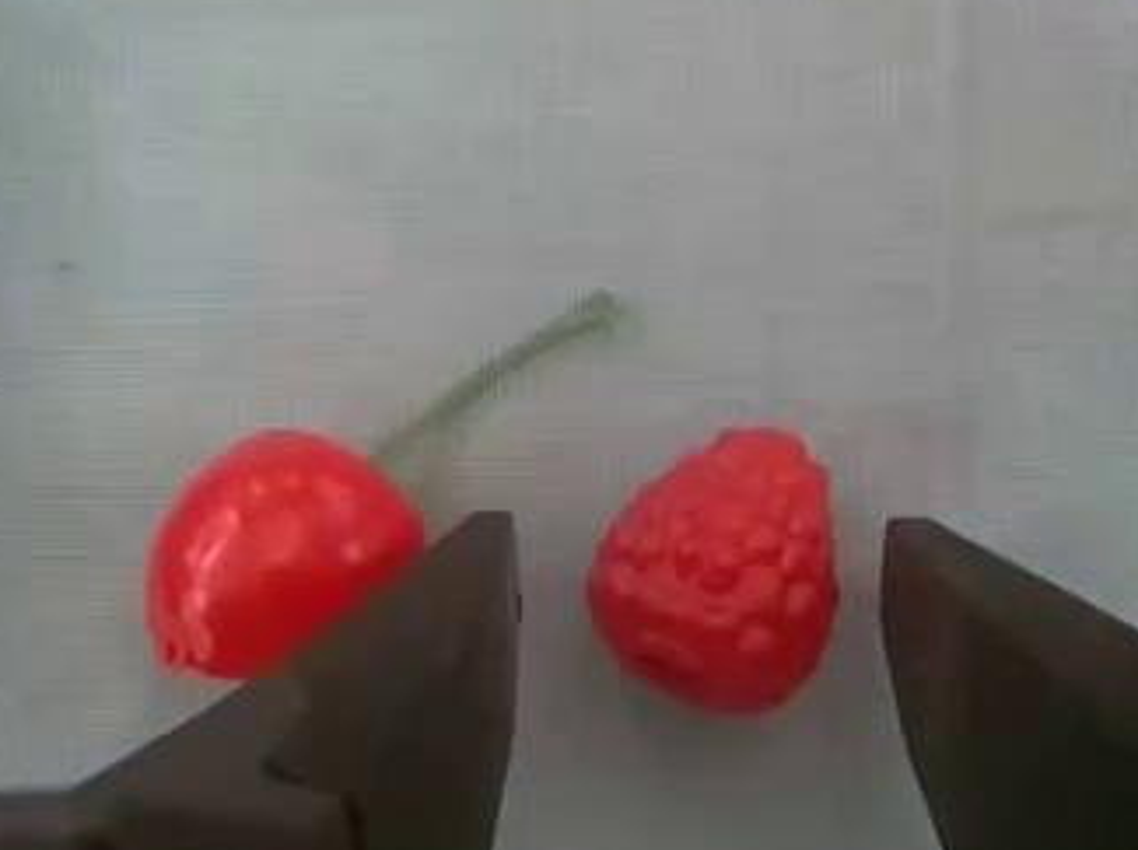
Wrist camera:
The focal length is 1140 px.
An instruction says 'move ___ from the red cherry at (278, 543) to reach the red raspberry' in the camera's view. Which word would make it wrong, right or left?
left
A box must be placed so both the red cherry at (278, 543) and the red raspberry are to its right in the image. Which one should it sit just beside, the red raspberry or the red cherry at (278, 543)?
the red cherry
